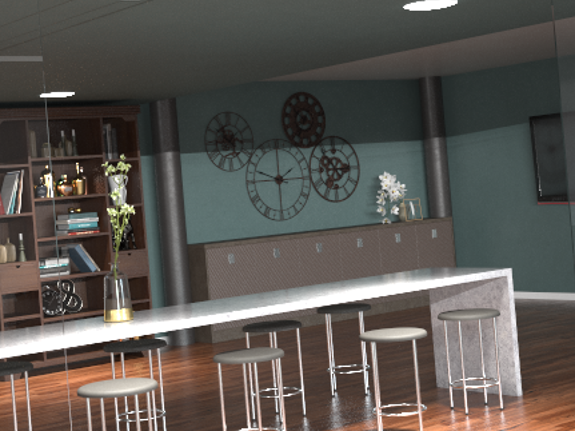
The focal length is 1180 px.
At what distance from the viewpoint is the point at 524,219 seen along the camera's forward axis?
11278mm

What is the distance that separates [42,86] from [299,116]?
26.7 feet

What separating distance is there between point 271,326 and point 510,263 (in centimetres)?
561

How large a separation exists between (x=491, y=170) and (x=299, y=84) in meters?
2.09

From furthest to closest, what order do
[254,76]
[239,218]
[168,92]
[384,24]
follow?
[239,218]
[168,92]
[254,76]
[384,24]

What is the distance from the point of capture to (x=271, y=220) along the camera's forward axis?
1078 centimetres

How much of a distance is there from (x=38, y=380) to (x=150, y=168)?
7133 mm

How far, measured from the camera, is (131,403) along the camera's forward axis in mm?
7254

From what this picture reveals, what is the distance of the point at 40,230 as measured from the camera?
116 inches

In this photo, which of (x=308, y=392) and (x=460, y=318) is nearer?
(x=460, y=318)

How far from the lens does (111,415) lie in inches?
272

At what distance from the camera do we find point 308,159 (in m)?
11.1

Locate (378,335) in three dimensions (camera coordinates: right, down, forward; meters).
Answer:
(0.43, 0.56, 5.60)

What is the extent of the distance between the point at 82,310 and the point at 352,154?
3.35 metres

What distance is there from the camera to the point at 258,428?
5497 millimetres

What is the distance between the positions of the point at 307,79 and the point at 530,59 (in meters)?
2.04

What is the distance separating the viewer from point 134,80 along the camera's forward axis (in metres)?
7.86

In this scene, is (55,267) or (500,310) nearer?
(55,267)

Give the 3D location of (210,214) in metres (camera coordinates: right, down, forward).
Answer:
(-0.68, -0.01, 10.35)

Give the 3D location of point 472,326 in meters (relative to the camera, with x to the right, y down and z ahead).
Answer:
(1.05, 0.62, 6.75)

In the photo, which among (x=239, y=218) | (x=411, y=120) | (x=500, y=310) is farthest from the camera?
(x=411, y=120)

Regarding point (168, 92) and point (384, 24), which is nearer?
point (384, 24)

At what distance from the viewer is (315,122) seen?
11.1 meters
